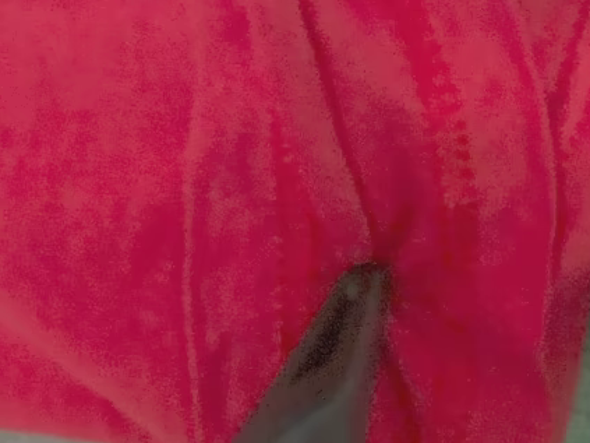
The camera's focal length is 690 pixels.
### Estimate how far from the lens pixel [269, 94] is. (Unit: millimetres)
approximately 101 mm

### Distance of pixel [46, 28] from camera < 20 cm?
yes

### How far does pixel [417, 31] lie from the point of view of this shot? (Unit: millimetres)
approximately 90 mm

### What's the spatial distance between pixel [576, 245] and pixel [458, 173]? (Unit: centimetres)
approximately 1.9 cm

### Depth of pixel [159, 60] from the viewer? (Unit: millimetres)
approximately 109 mm

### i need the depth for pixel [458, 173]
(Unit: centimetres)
approximately 9.0 cm

